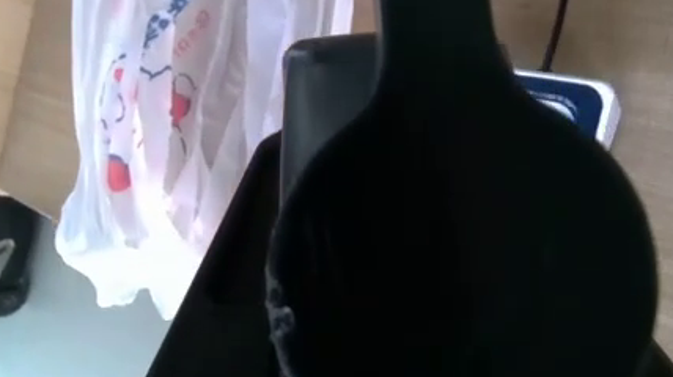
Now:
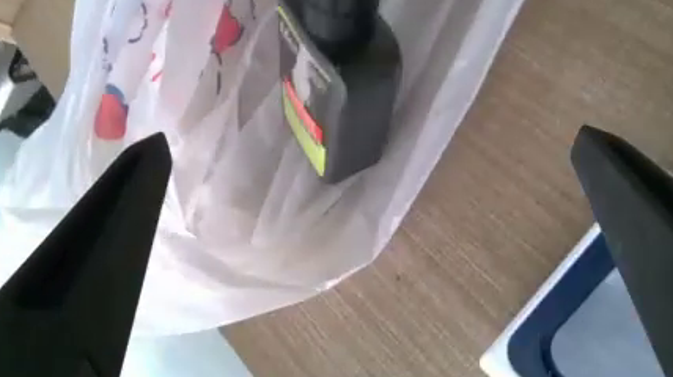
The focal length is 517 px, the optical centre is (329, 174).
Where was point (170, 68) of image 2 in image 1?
[147, 137]
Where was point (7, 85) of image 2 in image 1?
out of view
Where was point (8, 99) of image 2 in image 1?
out of view
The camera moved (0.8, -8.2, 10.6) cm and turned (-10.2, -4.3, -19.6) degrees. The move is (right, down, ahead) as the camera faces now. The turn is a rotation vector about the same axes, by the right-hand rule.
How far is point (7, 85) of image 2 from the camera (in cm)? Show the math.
Same point in image 1: out of view, so can't triangulate
Estimated depth ≈ 161.9 cm
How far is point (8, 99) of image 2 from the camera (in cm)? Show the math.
Same point in image 1: out of view, so can't triangulate
Estimated depth ≈ 165.2 cm
